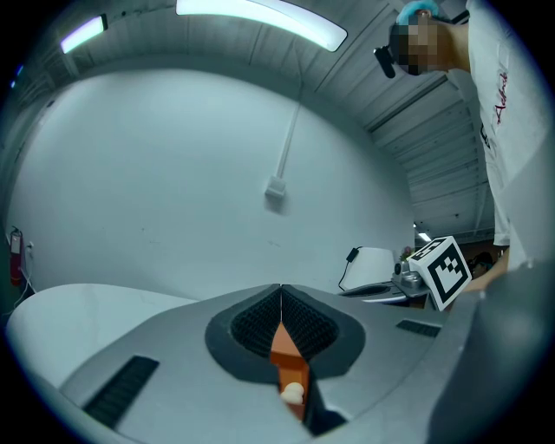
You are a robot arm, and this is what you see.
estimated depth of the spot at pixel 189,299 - 41.8cm
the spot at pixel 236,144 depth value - 61.2cm
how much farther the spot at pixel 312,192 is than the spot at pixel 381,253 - 33.3cm
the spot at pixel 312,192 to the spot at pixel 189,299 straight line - 80.1cm
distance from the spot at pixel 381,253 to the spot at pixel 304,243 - 35.8cm
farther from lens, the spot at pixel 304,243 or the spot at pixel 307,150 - the spot at pixel 307,150
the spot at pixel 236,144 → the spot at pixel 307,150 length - 44.5cm
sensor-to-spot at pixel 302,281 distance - 62.1cm
